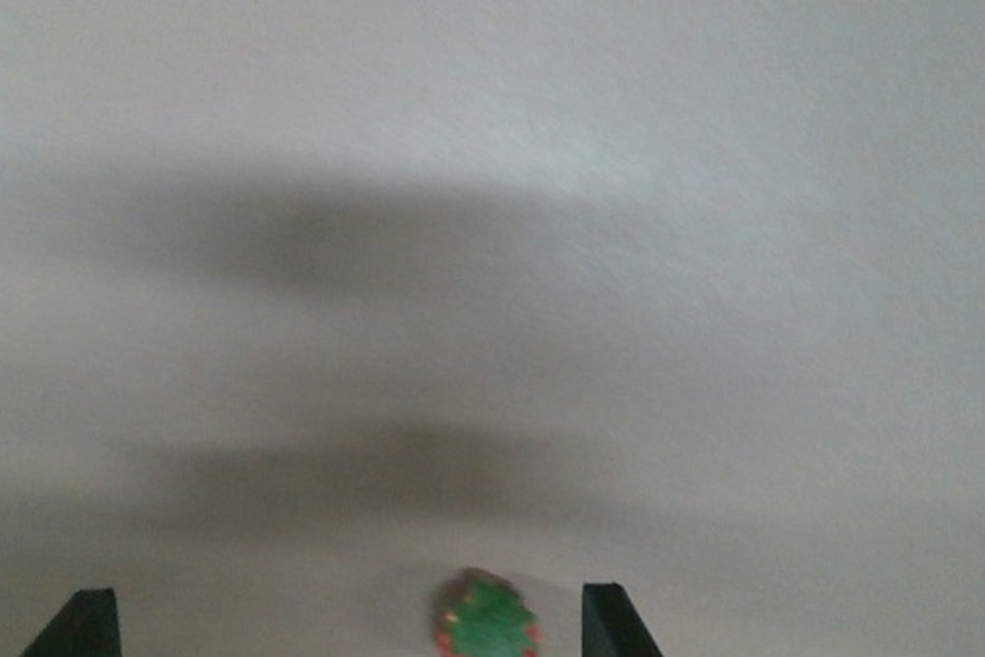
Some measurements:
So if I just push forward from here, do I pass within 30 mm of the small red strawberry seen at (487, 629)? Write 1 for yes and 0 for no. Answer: 0
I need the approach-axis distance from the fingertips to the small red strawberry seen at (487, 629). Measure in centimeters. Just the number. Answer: 7.1
